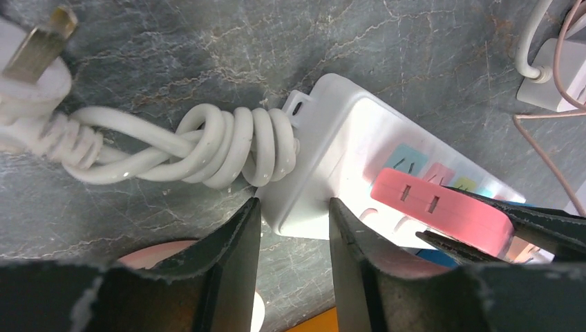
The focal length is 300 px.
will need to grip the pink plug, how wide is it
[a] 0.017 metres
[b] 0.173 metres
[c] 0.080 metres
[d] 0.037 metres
a
